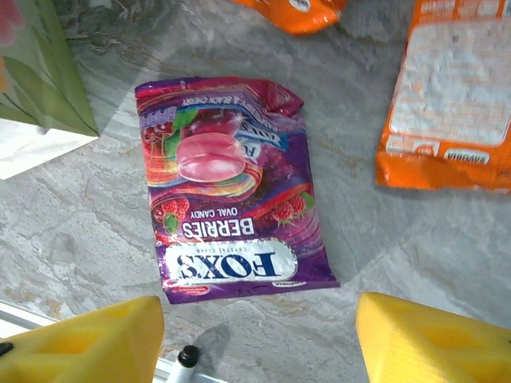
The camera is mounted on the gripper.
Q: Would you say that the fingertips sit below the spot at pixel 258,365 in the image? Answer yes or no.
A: no
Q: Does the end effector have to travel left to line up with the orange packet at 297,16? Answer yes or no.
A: no
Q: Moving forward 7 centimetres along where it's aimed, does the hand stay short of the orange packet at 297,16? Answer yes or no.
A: yes
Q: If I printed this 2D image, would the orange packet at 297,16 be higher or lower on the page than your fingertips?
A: higher
